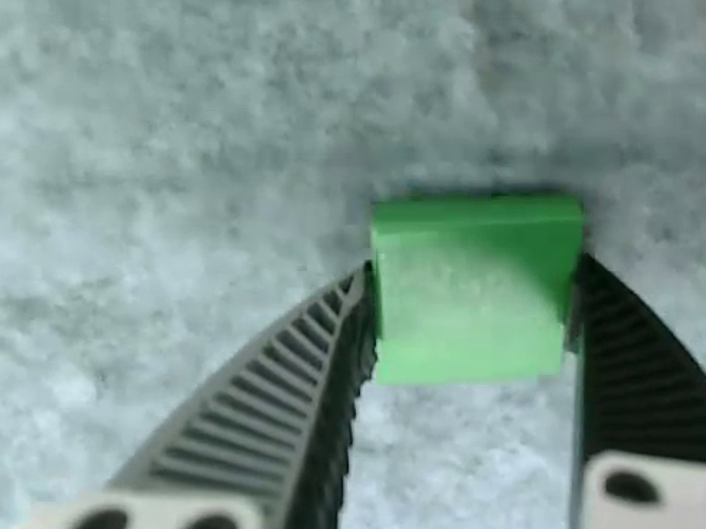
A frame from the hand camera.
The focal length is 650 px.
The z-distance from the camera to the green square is 4.5 inches.
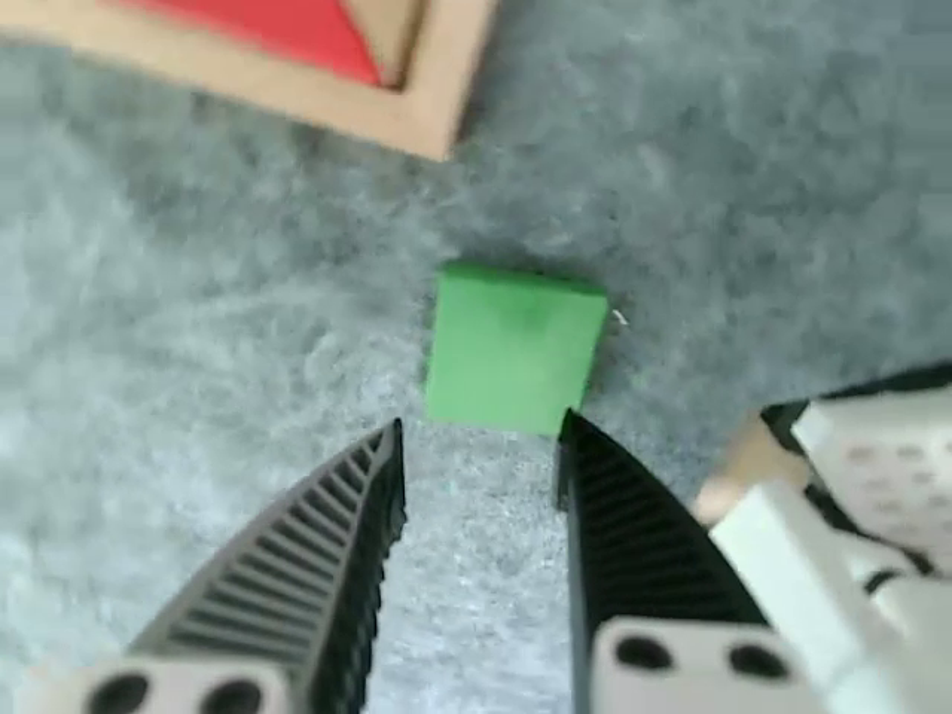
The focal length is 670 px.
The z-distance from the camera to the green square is 5.9 inches.
